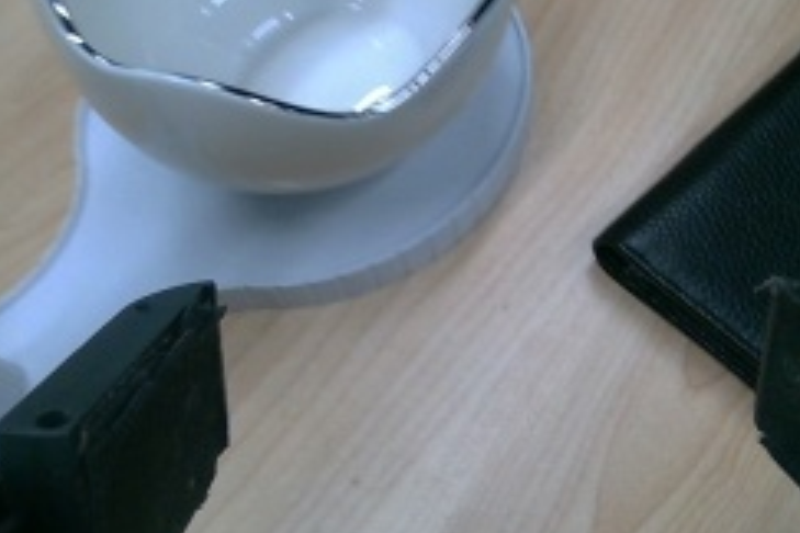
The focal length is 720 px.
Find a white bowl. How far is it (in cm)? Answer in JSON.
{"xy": [281, 18], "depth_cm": 26.3}
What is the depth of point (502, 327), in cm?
22.3
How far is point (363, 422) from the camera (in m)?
0.215
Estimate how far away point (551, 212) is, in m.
0.240
